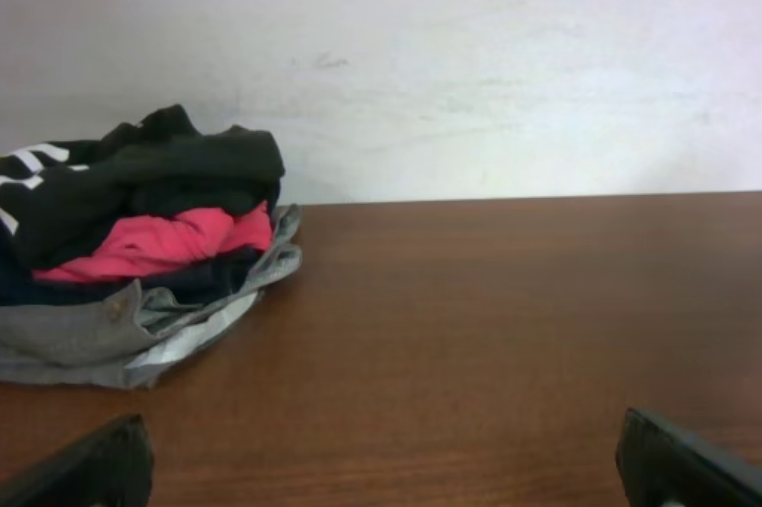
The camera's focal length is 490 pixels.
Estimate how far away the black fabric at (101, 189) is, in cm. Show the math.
True size: about 21.5 cm
Edges: (2, 218), (274, 141)
Size in the image = sqrt((274 - 2)^2 + (218 - 141)^2) = 283 px
Distance = focal length * true size / size in the image = 490 * 21.5 / 283 = 37.2 cm
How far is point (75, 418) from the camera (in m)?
0.32
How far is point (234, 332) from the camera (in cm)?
39.9
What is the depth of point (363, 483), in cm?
27.6
